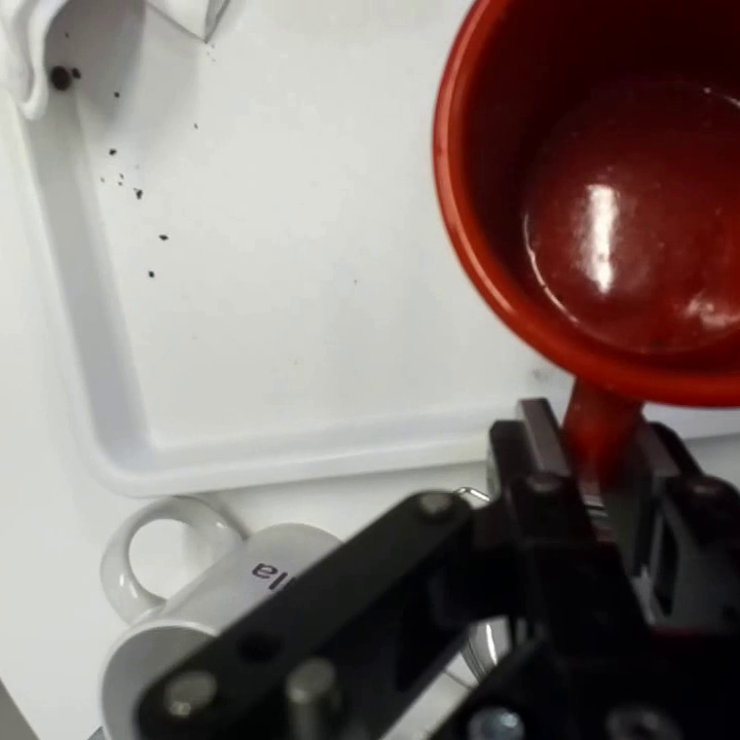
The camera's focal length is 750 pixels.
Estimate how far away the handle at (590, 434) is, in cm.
15.2
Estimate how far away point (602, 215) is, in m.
0.173
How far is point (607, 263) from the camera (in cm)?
17.4
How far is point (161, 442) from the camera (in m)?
0.366
